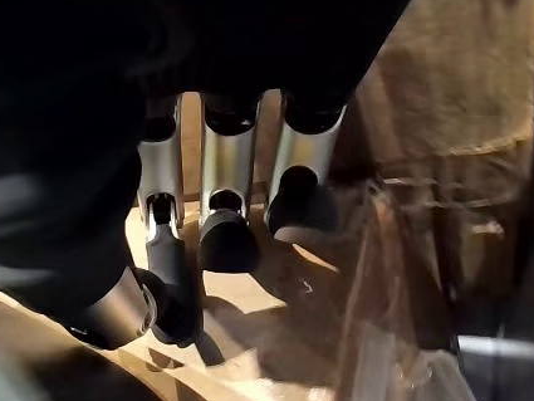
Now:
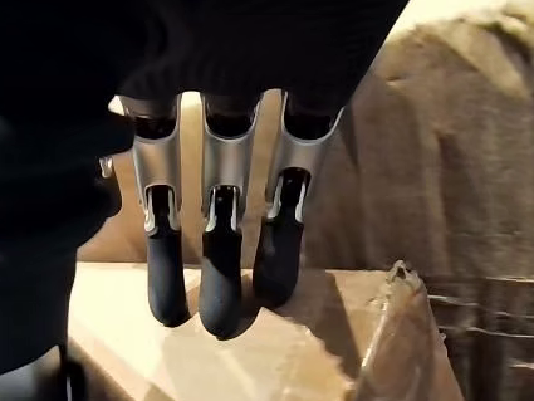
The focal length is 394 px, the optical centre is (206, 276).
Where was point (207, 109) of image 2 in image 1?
on the gripper
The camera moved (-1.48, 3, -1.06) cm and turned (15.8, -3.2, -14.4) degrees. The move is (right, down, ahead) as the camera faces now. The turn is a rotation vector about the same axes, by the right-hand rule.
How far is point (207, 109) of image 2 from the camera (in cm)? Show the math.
In image 1: it moves with the camera, so can't triangulate
Depth ≈ 11.2 cm
